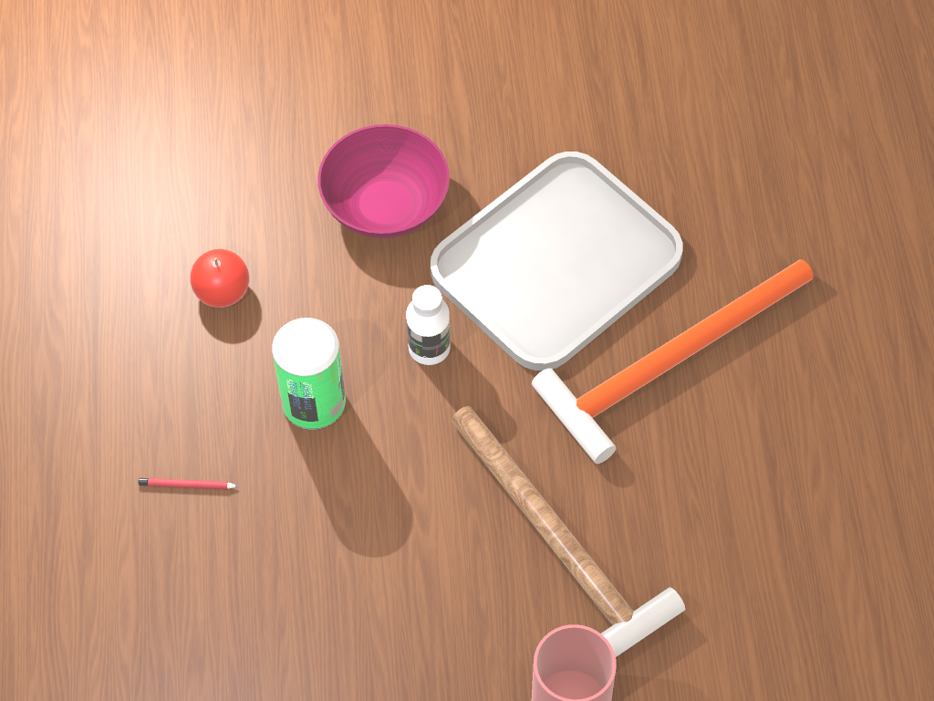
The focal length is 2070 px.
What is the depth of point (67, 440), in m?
2.13
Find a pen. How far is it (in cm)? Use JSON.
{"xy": [185, 484], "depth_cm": 209.4}
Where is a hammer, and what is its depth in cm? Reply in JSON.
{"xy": [658, 362], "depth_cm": 213.9}
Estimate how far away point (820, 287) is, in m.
2.21
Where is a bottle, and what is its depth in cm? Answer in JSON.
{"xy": [428, 326], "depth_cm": 210.4}
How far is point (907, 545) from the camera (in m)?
2.06
